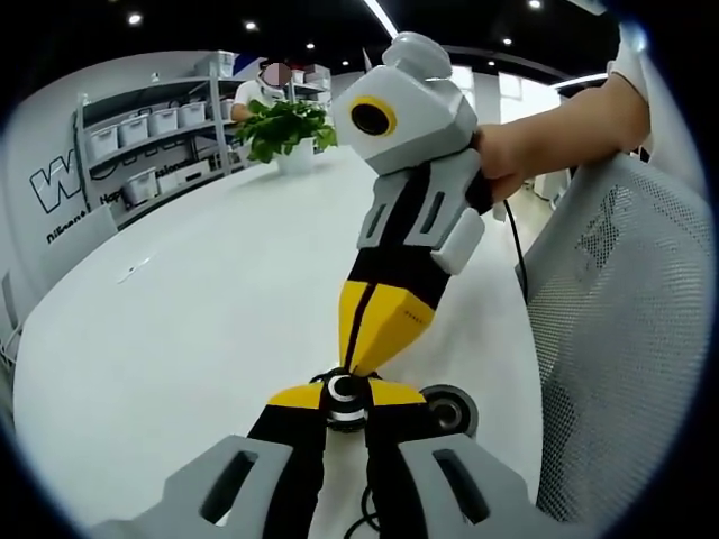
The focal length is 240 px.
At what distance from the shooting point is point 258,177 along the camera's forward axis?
0.83 meters

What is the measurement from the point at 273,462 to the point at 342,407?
0.07m

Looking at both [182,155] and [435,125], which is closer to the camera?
[435,125]

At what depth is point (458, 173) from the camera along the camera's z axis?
0.352 feet

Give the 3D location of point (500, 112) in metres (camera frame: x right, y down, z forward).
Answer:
(3.221, -3.598, 3.593)

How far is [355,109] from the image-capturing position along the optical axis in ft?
0.35

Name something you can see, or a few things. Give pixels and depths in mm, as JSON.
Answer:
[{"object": "small metal wheel", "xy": [345, 402], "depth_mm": 114}]

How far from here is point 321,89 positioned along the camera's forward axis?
3.33 metres

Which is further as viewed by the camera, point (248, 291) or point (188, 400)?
point (248, 291)

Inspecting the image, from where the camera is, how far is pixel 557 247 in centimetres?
18.5

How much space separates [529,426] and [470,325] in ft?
0.32

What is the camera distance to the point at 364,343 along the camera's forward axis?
0.11 metres

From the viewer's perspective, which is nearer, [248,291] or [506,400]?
[506,400]

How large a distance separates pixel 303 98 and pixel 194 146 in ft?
7.88

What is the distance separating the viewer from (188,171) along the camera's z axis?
1.82m

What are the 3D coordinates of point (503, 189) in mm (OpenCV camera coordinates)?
(114, -66, 148)

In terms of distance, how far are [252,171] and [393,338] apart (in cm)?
123.4

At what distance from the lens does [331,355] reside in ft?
0.54
